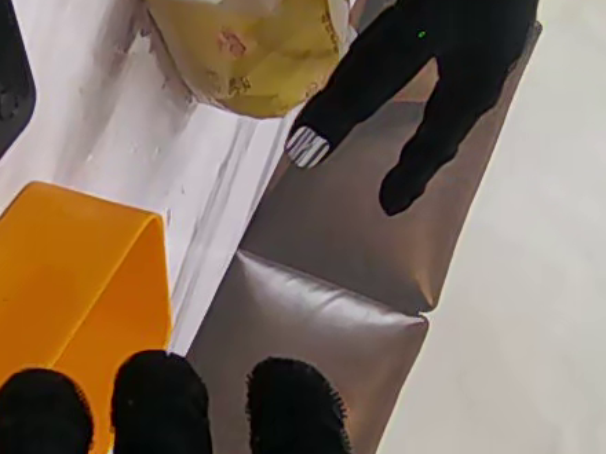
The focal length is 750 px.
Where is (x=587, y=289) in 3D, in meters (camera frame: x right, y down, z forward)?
(0.247, 0.058, 0.716)

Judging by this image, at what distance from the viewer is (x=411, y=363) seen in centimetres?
67.6

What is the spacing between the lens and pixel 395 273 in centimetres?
72.8

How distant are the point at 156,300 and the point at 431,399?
0.358 m

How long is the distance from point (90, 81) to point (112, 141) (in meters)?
0.048

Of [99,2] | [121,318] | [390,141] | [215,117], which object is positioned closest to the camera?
[99,2]

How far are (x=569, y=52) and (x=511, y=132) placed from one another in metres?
0.132

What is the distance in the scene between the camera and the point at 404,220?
0.760 meters

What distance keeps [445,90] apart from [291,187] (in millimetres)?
437

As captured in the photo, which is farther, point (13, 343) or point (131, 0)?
point (131, 0)

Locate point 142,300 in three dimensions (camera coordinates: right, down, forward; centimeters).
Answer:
(-8.2, 3.7, 37.4)

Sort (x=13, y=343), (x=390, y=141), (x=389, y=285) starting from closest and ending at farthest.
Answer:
(x=13, y=343) < (x=389, y=285) < (x=390, y=141)

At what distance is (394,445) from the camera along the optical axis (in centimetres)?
63.8

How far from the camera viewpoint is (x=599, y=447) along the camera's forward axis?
0.636 metres

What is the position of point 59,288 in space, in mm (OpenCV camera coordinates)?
(-96, 24, 286)

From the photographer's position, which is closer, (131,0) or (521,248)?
(131,0)

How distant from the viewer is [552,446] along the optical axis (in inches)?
25.04

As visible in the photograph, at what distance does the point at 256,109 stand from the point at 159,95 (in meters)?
0.058

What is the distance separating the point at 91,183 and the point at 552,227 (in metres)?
0.505

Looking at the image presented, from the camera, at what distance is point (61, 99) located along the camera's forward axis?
0.327 meters

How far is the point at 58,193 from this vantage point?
0.320 metres

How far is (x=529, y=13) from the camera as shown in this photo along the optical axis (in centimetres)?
33.5

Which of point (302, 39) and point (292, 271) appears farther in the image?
point (292, 271)
